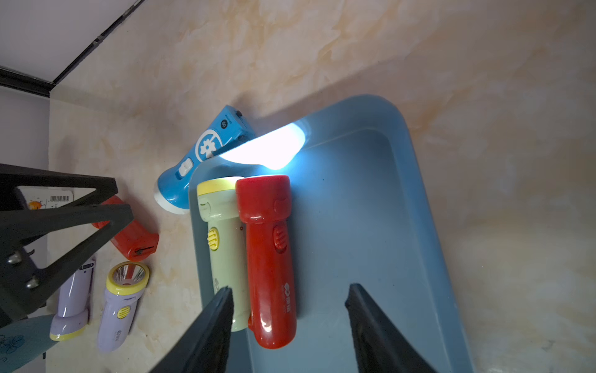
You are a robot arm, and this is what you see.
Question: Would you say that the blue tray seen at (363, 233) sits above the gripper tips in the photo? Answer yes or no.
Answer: Yes.

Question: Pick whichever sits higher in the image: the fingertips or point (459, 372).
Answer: In the image, the fingertips appear higher than point (459, 372).

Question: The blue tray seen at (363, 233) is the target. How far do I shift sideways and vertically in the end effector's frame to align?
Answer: Move 56 millimeters to the right and 21 millimeters down.

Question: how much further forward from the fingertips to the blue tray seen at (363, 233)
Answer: Around 67 millimeters to go.

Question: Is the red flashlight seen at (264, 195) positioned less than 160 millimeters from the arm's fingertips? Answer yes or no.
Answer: yes

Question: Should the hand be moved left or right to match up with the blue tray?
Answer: The blue tray? right.

